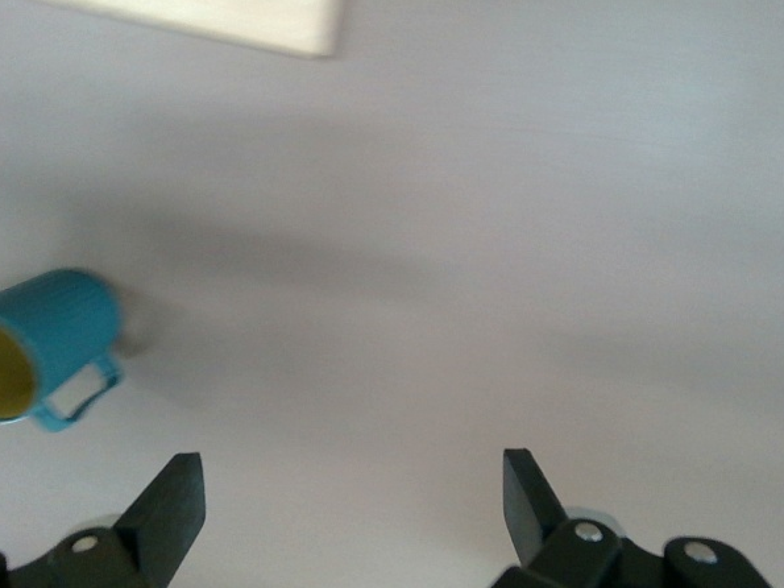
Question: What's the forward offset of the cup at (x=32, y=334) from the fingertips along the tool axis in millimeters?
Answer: About 167 mm.

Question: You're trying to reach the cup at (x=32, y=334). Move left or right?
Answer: Left.

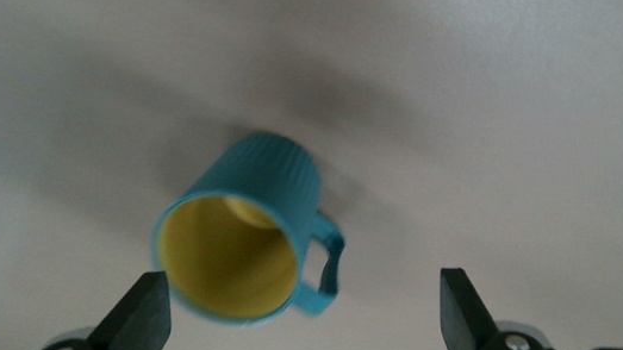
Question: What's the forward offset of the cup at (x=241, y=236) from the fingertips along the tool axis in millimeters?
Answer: About 150 mm.

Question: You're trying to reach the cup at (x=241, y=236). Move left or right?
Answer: Left.

